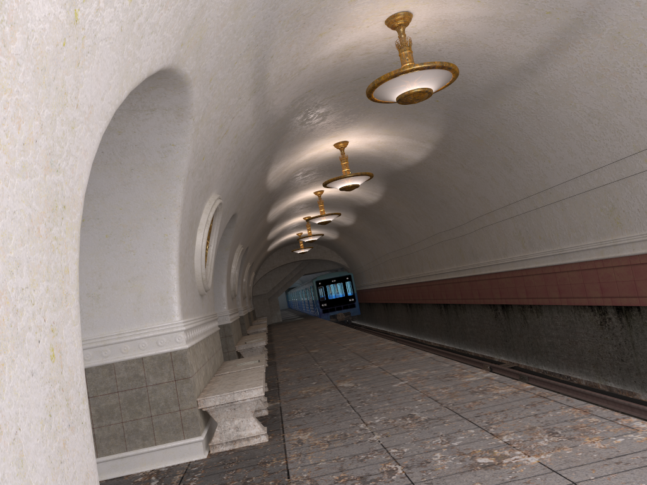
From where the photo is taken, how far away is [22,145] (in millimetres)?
1845

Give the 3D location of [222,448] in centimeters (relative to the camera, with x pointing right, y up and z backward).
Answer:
(-91, -187, -507)

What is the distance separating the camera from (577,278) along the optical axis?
8750mm

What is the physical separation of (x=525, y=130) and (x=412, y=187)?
5285mm

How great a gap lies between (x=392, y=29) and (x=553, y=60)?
1.99 meters

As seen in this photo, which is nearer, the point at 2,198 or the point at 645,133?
the point at 2,198

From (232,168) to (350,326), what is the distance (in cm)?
2402

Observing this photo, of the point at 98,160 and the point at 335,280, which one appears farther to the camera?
the point at 335,280

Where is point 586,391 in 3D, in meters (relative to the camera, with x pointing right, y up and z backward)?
(3.69, -2.09, -7.88)

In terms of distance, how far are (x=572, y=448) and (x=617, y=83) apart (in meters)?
4.42

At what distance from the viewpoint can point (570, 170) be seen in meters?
8.02

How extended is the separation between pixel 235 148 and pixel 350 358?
4787 millimetres

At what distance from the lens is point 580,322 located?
9085 mm

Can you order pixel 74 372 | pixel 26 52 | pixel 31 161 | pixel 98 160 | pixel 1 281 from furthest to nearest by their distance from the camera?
1. pixel 98 160
2. pixel 74 372
3. pixel 31 161
4. pixel 26 52
5. pixel 1 281

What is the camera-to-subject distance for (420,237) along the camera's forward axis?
52.5 ft

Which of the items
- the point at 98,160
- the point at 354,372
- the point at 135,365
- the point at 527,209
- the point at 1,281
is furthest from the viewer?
the point at 527,209

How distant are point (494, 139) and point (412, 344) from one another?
9.65m

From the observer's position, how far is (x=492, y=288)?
39.7ft

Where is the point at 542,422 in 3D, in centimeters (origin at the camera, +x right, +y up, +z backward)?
(163, -134, -416)

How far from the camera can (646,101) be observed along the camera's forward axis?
240 inches

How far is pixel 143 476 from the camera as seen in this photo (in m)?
4.72

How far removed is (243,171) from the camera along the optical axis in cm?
804

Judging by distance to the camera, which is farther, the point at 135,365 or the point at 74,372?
the point at 135,365
